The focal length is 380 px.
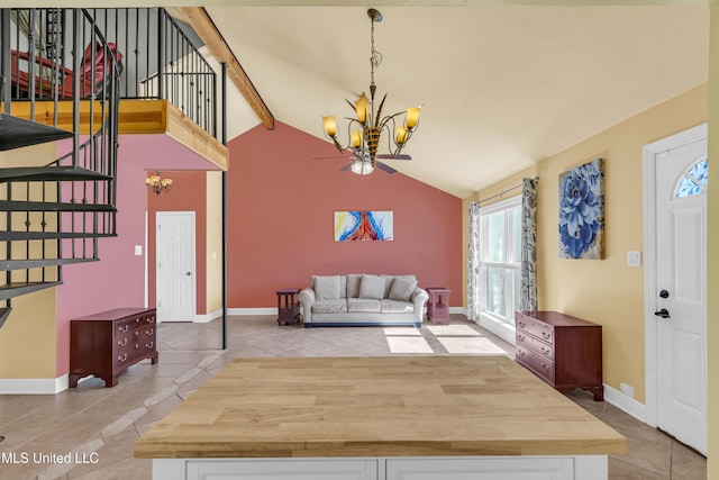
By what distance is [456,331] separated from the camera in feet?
19.9

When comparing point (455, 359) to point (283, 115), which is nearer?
point (455, 359)

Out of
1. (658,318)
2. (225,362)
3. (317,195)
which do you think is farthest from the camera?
(317,195)

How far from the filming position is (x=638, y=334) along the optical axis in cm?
295

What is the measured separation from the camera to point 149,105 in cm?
309

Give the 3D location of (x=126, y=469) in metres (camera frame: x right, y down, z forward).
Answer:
(-1.43, 1.41, 2.32)

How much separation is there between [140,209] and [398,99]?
11.4ft

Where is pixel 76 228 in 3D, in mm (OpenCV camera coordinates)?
(-2896, -115, 3885)

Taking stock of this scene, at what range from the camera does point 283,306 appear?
7199 millimetres

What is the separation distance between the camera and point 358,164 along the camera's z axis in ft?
12.3

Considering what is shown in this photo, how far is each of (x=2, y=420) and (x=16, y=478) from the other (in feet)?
3.43

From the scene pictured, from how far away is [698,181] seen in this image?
2516mm

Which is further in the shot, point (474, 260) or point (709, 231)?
point (474, 260)

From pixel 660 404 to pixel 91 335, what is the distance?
4.85 metres

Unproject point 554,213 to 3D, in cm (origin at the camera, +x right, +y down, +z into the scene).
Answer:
(215, -30, 418)

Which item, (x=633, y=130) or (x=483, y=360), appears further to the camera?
(x=633, y=130)

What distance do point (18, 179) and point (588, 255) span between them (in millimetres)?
4368

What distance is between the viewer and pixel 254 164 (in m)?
7.60

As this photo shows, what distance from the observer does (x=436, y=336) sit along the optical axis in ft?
18.7

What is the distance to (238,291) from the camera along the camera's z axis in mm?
7562

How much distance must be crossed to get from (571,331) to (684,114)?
186 centimetres

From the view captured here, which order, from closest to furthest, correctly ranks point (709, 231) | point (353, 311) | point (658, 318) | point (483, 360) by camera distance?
point (709, 231), point (483, 360), point (658, 318), point (353, 311)

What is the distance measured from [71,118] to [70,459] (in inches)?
101
